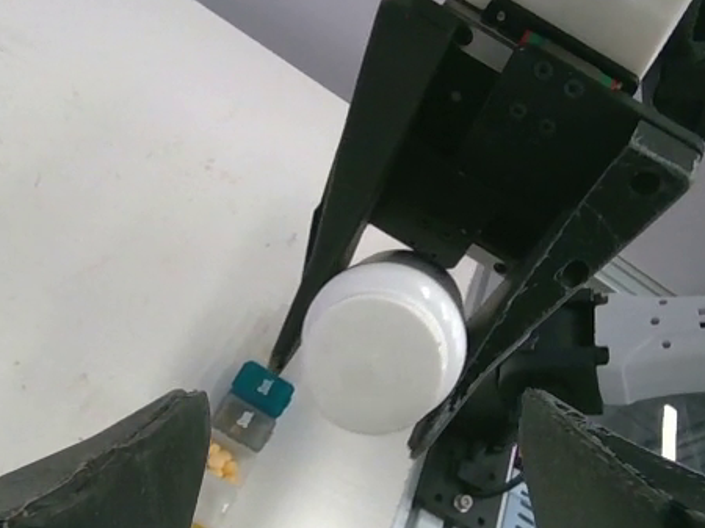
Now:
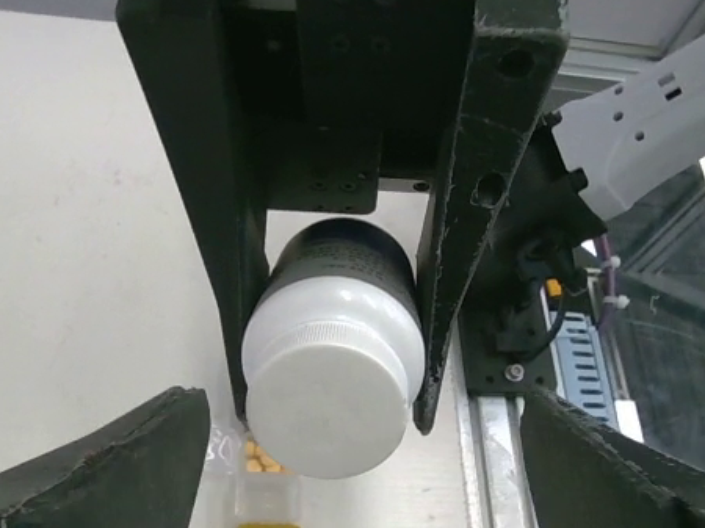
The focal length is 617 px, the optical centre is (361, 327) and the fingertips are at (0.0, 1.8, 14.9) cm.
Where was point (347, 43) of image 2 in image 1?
[523, 112]
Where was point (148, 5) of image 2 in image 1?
[410, 5]
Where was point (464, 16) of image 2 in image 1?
[625, 131]
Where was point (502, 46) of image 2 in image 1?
[643, 163]
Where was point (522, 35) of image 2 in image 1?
[661, 162]
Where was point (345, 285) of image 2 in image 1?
[428, 285]
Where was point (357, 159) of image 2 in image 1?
[469, 213]
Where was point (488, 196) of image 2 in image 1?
[568, 279]
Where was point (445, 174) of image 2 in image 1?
[544, 246]
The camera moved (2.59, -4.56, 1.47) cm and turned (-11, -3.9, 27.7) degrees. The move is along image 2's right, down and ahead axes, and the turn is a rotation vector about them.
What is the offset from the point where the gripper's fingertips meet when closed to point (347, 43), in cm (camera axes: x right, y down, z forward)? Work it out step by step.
Same point in image 1: (523, 112)
Lens distortion: small
Without the rotation = (523, 112) rotated by (11, 3.9, -27.7) degrees = (422, -103)
Shift in y = -103 − 43 = -146 px
Pixels from centre = -103 − 327 = -430 px
Depth = (focal length × move down − pixels from centre × move ahead) ÷ shift = (617 × (-4.56) − (-430) × 1.47) ÷ (-146) = (-2813.52 − (-632.1)) ÷ (-146) = -2181.42 ÷ (-146) = 14.9 cm
Right of the camera = (x − centre x) × depth ÷ focal length = (347 − 361) × 14.9 ÷ 617 = -0.3 cm
Down from the camera = (y − centre y) × depth ÷ focal length = (43 − 327) × 14.9 ÷ 617 = -6.9 cm
From the fingertips = (right, down, depth) − fingertips = (-0.3, -6.9, 14.9) − (0.0, 1.8, 14.9) = (-0.3, -8.7, 0.0) cm
Between the fingers? no
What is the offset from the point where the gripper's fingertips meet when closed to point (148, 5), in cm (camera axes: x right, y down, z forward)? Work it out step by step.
Same point in image 1: (410, 5)
Lens distortion: small
Without the rotation = (410, 5) rotated by (11, 3.9, -27.7) degrees = (253, -154)
Shift in y = -154 − 5 = -159 px
Pixels from centre = -154 − 327 = -481 px
Depth = (focal length × move down − pixels from centre × move ahead) ÷ shift = (617 × (-4.56) − (-481) × 1.47) ÷ (-159) = (-2813.52 − (-707.07)) ÷ (-159) = -2106.45 ÷ (-159) = 13.2 cm
Right of the camera = (x − centre x) × depth ÷ focal length = (148 − 361) × 13.2 ÷ 617 = -4.6 cm
Down from the camera = (y − centre y) × depth ÷ focal length = (5 − 327) × 13.2 ÷ 617 = -6.9 cm
From the fingertips = (right, down, depth) − fingertips = (-4.6, -6.9, 13.2) − (0.0, 1.8, 14.9) = (-4.6, -8.7, -1.7) cm
Between the fingers? no
